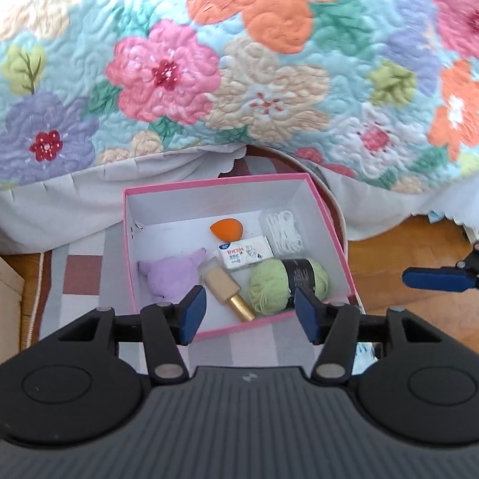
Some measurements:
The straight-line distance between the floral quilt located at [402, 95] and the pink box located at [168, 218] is 0.394 m.
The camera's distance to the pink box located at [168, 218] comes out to 0.448 m.
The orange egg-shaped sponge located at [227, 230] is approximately 0.050 m in width.
